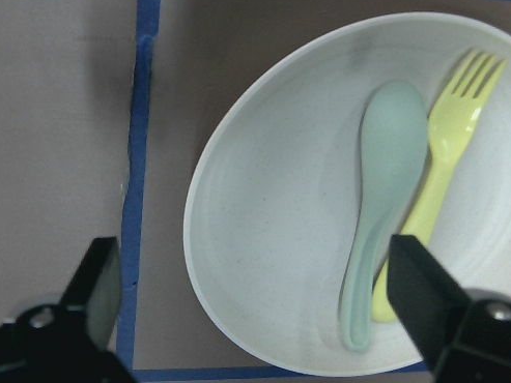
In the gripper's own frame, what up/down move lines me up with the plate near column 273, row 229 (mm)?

30 millimetres down

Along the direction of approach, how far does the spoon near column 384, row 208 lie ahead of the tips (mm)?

about 85 millimetres

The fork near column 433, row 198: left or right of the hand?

right

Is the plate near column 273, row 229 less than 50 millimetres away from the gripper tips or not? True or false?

false

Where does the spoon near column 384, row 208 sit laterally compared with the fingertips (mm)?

70 millimetres right

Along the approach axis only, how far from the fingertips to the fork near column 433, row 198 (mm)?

about 89 millimetres

